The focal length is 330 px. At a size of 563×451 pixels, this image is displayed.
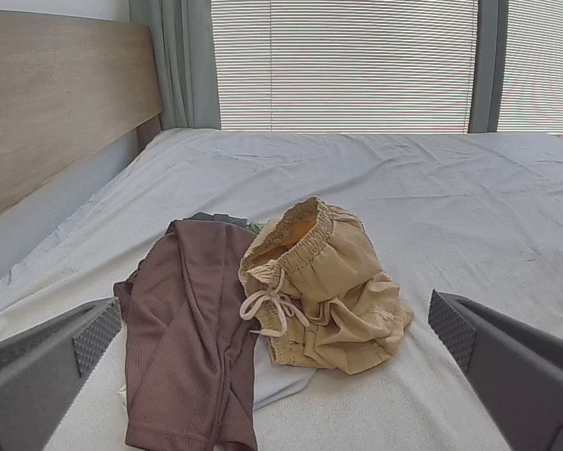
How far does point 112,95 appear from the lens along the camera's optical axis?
942 millimetres

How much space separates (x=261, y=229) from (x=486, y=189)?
0.70m

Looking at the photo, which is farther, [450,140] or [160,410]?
[450,140]

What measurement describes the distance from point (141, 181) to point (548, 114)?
201.2 cm

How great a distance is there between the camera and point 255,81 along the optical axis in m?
1.44

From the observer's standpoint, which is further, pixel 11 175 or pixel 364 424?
pixel 11 175

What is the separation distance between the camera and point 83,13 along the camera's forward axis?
805 mm

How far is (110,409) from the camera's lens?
1.171 ft

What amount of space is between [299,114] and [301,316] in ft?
4.13

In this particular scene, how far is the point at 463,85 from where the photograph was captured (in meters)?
1.49

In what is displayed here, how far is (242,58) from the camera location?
139.0 cm

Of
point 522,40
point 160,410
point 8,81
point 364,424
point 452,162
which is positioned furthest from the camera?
point 522,40

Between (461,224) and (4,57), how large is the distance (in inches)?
42.10

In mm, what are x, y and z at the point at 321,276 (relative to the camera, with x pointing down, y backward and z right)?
(65, -428, 50)

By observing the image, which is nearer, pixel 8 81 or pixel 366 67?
pixel 8 81

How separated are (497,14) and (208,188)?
153.4 cm

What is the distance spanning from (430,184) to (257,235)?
59.1 cm

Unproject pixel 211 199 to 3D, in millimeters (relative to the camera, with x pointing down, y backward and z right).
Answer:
(-64, -843, -180)

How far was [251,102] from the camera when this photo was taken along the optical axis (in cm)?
149.1

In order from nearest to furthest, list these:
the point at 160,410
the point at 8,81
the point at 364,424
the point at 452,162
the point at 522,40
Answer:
the point at 160,410, the point at 364,424, the point at 8,81, the point at 452,162, the point at 522,40

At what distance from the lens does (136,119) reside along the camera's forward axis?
1.12 meters

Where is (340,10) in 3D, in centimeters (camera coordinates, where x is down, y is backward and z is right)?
(-96.8, -129.8, 28.9)

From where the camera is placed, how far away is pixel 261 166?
1050 millimetres
